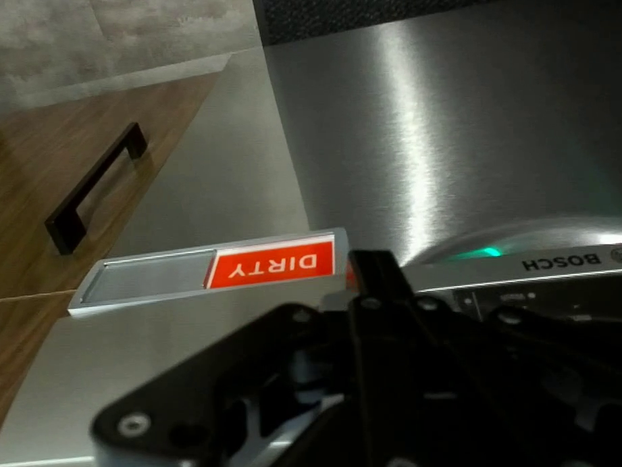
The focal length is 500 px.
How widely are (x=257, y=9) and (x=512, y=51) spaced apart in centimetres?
46.1

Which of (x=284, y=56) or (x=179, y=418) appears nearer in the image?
(x=179, y=418)

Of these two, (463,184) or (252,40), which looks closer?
(463,184)

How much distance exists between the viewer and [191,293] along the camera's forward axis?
28.8 cm

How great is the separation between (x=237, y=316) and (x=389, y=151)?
223 millimetres

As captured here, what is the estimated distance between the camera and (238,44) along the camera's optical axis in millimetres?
901

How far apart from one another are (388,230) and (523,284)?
0.325 ft

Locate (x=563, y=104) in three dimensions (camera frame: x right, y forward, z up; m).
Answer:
(0.216, 0.441, 0.111)

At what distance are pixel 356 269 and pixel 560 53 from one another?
1.675ft

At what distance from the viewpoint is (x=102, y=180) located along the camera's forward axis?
0.530 metres

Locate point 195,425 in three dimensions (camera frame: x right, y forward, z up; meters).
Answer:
(-0.020, 0.086, -0.034)

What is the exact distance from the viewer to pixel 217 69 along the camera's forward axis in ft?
3.010

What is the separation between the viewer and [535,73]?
0.515 metres

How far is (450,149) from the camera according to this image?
0.407 meters

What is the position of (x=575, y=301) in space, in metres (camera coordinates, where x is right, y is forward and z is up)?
(0.119, 0.233, -0.031)

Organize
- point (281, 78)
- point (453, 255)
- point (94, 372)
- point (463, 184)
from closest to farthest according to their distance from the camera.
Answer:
point (94, 372)
point (453, 255)
point (463, 184)
point (281, 78)

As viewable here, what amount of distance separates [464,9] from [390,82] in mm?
342

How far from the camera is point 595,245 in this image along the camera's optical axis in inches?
10.24

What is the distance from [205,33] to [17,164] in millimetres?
420

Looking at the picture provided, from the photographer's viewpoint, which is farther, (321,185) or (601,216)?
(321,185)

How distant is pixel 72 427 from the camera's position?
229 mm

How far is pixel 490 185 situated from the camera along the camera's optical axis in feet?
1.153

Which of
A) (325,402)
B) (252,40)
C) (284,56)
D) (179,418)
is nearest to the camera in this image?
(179,418)
